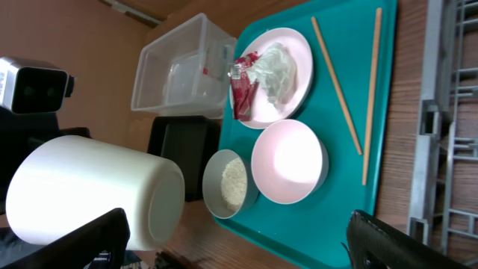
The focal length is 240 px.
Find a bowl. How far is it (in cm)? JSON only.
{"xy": [225, 155], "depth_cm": 46.1}
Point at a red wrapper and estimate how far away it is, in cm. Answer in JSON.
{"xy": [244, 88], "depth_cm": 46.3}
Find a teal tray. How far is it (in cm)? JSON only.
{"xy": [297, 230], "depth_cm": 36.3}
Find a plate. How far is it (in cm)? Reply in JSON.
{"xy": [267, 114], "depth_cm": 43.7}
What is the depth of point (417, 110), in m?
0.28
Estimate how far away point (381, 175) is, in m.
0.30
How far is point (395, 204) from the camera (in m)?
0.28
